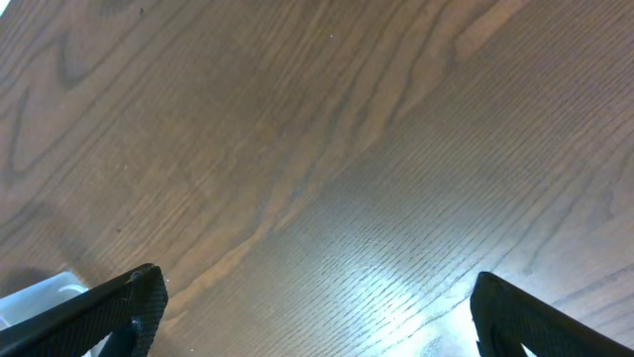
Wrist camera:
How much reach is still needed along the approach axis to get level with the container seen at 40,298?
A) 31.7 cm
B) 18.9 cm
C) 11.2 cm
B
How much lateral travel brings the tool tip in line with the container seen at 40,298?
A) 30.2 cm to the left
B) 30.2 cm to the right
A
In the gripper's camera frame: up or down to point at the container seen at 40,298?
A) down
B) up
A
